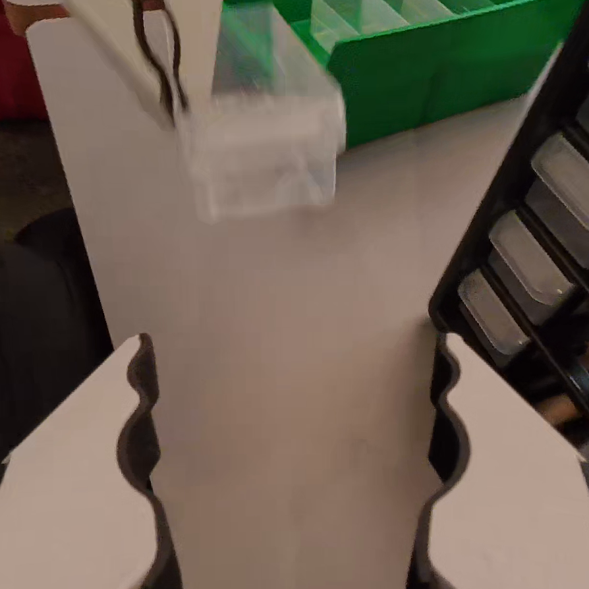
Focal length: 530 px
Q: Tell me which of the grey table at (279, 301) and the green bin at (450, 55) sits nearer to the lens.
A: The grey table.
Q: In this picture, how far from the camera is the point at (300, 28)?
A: About 59.0 cm.
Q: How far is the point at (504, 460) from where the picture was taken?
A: About 8.6 cm.
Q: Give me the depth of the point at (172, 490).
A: About 28.4 cm.
